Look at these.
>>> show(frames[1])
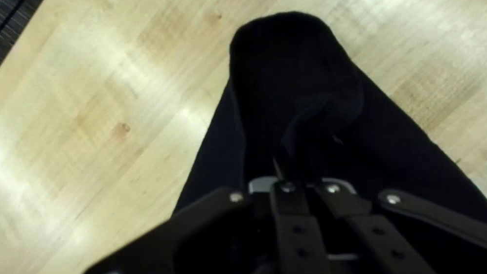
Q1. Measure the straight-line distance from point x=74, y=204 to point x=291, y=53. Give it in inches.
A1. 6.9

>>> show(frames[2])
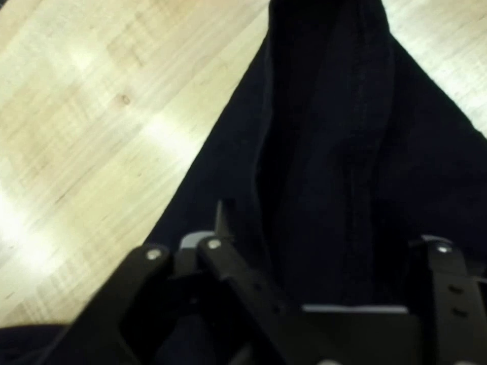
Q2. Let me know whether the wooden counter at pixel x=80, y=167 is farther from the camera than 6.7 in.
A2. yes

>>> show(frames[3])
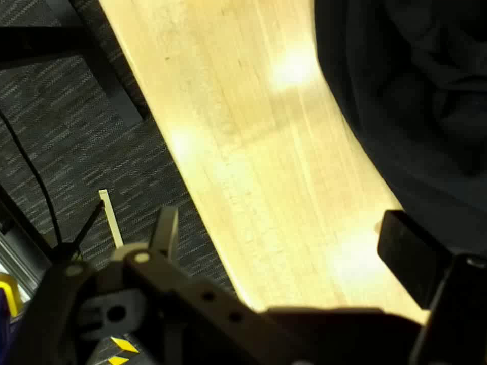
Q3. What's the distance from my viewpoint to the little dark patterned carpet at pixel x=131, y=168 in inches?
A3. 51.1

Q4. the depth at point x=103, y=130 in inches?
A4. 48.8

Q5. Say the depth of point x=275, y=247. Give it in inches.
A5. 12.0

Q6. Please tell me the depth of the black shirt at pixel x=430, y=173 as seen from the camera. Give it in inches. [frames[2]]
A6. 6.0

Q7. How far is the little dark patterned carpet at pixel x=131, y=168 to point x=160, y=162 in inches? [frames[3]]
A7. 4.3

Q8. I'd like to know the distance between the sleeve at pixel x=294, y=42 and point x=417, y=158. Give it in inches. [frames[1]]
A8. 3.1

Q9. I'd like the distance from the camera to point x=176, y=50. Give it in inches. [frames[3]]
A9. 9.6

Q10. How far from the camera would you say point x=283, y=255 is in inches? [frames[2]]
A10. 6.3

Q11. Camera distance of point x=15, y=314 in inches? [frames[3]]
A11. 11.5

